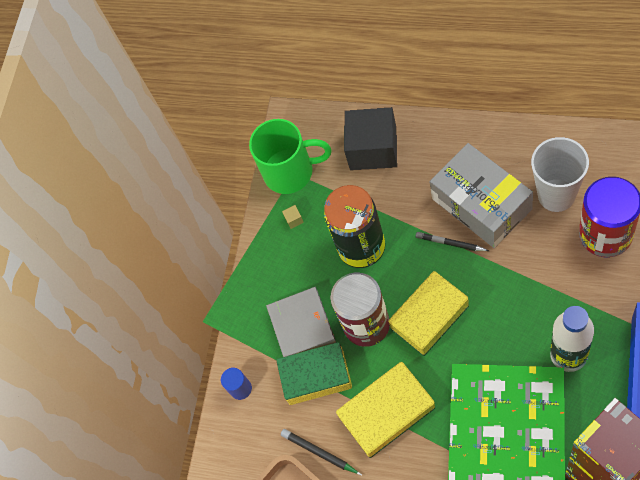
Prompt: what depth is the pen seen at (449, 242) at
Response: 1.5 meters

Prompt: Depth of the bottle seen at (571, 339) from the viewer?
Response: 1.3 meters

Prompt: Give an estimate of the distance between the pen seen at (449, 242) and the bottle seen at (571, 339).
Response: 0.3 meters

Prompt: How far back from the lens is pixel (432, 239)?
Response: 1.5 meters

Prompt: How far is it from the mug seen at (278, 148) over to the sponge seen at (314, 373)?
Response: 0.4 meters

